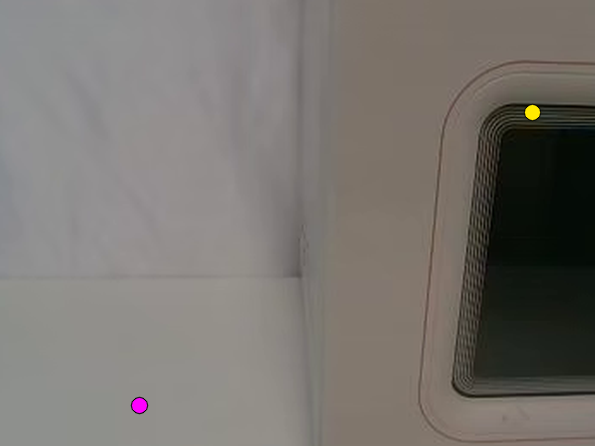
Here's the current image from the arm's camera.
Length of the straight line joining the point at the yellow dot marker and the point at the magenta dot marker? 28.7 cm or so.
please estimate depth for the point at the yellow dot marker The depth is 23.8 cm.
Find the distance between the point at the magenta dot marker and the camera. The depth is 40.9 cm.
